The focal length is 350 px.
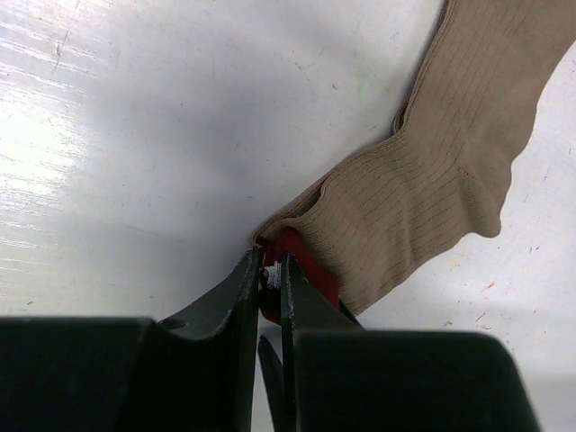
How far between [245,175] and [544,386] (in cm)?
37.6

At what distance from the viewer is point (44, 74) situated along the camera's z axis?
10.3 centimetres

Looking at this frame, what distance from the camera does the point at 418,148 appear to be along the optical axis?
16.1 centimetres

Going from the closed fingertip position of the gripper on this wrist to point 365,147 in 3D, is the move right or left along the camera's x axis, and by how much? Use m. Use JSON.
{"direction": "right", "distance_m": 0.041}

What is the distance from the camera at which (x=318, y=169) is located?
0.493 feet

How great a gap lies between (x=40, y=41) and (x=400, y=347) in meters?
0.123

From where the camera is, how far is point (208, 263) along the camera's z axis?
15.0 cm

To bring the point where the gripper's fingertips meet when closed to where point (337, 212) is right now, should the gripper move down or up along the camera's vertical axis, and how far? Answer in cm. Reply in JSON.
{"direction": "up", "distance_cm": 2.0}

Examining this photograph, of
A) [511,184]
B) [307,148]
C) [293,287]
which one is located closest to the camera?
[293,287]

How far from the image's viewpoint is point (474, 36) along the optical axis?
149 mm

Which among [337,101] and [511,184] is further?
[511,184]

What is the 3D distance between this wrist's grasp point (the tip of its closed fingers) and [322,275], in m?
0.027

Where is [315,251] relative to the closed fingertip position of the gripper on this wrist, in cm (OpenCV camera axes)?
(1.9, -0.3, 0.9)

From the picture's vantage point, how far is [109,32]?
0.344 feet

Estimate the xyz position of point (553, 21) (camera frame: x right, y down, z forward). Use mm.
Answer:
(120, -89, 157)

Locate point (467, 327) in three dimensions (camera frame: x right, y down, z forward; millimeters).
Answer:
(127, 76, 245)

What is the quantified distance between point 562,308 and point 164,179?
324 mm

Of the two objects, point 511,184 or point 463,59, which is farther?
point 511,184

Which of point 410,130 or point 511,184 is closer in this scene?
point 410,130

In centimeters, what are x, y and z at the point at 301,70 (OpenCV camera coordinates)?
(0.6, -5.5, 13.1)

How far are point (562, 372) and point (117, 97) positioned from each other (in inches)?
17.14

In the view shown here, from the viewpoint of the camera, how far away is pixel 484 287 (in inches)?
9.13

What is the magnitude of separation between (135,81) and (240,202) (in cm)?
5.7

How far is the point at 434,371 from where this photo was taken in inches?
1.25

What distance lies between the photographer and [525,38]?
6.22 inches

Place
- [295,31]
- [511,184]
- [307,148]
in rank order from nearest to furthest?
[295,31], [307,148], [511,184]

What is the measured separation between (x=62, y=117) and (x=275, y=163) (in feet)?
0.244
